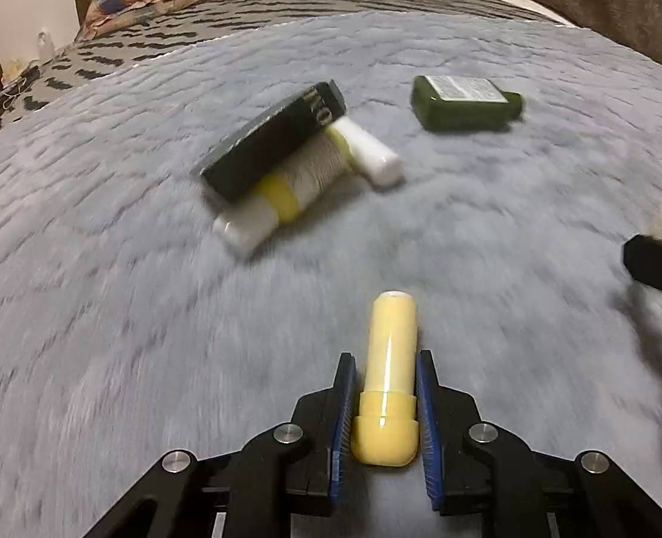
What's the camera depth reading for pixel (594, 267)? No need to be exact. About 14 centimetres.
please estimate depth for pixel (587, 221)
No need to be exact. About 16 centimetres.
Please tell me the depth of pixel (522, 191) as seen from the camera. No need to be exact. About 18 centimetres.
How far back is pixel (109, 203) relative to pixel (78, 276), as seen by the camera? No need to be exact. About 4 centimetres.
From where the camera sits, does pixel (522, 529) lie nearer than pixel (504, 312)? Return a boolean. True
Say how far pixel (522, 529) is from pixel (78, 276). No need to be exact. About 22 centimetres.
